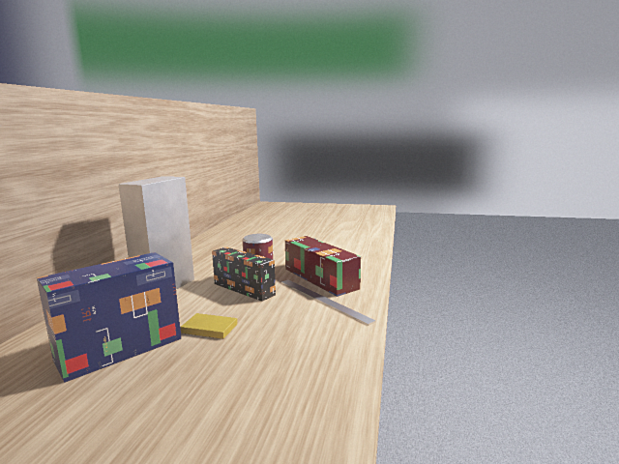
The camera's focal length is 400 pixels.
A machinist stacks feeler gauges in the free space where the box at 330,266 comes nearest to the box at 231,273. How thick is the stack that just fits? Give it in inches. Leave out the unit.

4.2

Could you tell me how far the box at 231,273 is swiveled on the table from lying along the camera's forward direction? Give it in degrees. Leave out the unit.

51

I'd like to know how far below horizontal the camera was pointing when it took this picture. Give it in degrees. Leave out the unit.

15

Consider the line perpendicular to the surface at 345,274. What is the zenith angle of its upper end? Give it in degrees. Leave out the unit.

90

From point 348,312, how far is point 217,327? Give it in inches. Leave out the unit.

10.3

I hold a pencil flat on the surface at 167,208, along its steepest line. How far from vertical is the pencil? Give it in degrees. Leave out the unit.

0

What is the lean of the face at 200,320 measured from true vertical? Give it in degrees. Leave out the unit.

90

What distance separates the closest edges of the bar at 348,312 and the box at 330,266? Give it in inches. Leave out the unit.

1.0

